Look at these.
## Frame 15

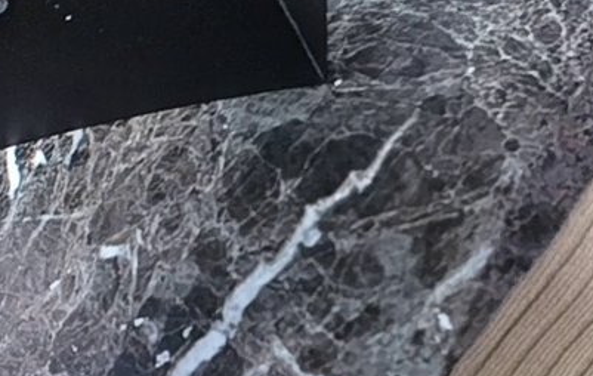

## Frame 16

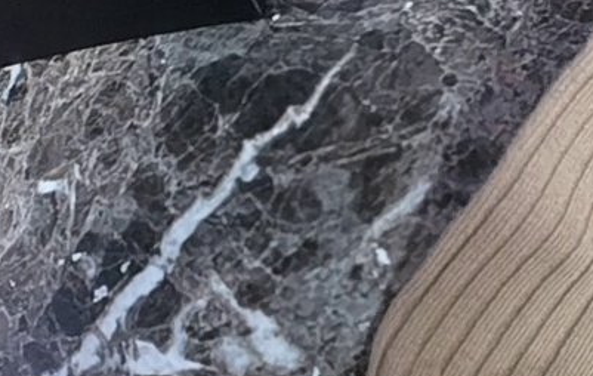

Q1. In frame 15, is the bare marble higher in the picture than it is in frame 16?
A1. No

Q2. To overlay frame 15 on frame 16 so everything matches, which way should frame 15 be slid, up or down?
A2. Up

